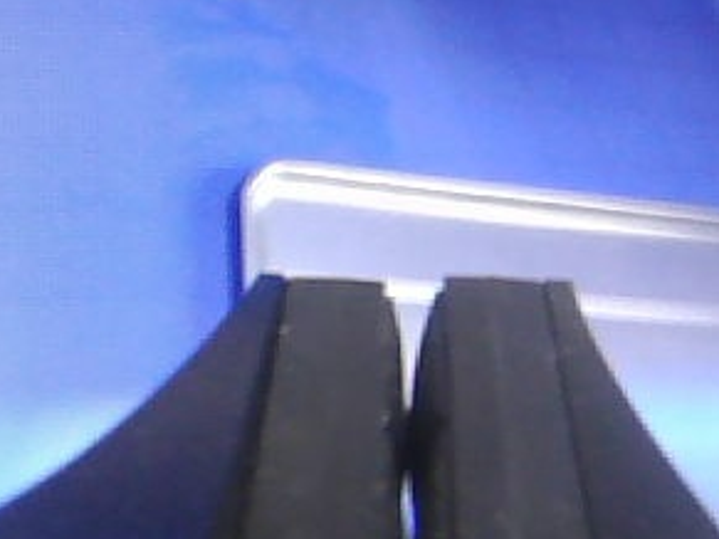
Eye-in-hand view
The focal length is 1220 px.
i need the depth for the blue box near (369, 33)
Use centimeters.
approx. 50.2 centimeters
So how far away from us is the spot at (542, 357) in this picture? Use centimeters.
approx. 10.2 centimeters
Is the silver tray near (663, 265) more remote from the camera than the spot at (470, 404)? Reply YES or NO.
YES
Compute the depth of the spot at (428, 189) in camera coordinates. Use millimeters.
approx. 454 millimeters
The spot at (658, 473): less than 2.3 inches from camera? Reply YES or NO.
NO
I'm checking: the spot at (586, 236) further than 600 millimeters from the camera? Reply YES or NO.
NO
